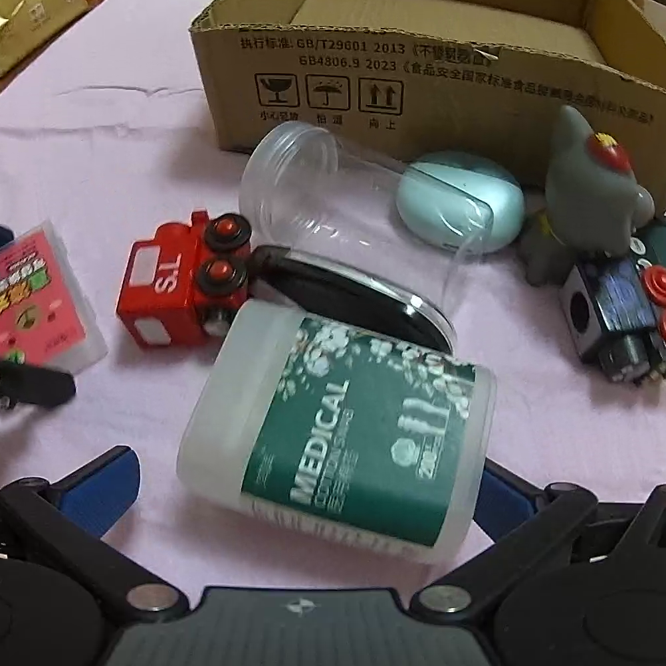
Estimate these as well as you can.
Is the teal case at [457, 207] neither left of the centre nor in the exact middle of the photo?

yes

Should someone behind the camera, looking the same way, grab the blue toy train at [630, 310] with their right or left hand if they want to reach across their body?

left

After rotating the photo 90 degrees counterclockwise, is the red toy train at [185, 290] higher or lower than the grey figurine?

lower

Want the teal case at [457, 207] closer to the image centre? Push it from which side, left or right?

right

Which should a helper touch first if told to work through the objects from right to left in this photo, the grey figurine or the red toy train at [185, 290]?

the grey figurine

